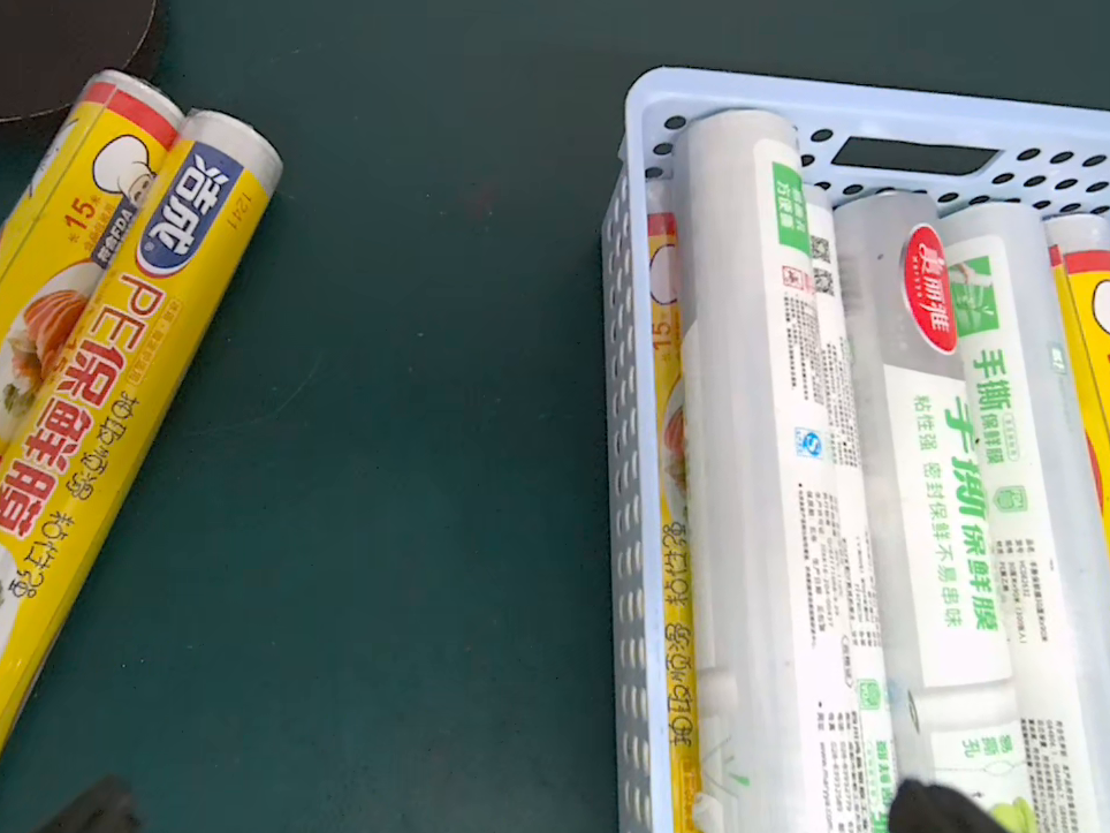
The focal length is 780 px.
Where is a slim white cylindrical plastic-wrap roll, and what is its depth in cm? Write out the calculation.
Location: (787, 717)
Edge pixels: (695, 611), (847, 605)
Span in the image = sqrt((847 - 695)^2 + (611 - 605)^2) = 152 px
Real span ≈ 4.5 cm
Depth = focal length * real span / span in the image = 780 * 4.5 / 152 = 23.1 cm
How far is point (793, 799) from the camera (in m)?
0.216
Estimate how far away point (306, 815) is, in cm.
27.3
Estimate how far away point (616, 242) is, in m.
0.323
